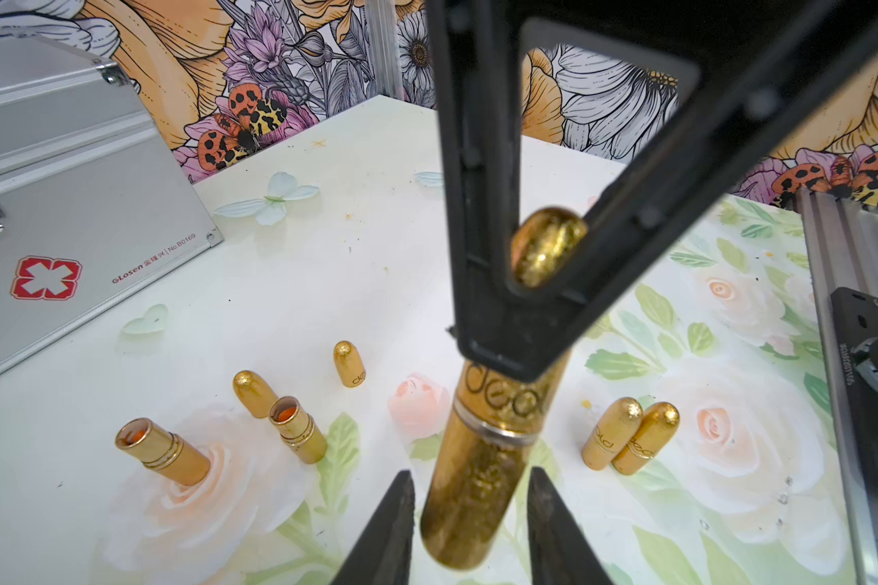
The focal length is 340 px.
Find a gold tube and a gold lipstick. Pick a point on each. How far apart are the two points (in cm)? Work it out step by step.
Gold tube: pixel (156, 447), depth ≈ 19.7 cm
Gold lipstick: pixel (292, 421), depth ≈ 20.1 cm
Offset across the image ≈ 7.7 cm
Depth offset = 20.1 - 19.7 = 0.4 cm
Distance = √(offset across the image² + depth offset²) = √(7.7² + 0.4²) = 7.7 cm
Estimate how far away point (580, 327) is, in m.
0.06
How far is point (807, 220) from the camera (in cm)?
44.4
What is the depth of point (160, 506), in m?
0.22
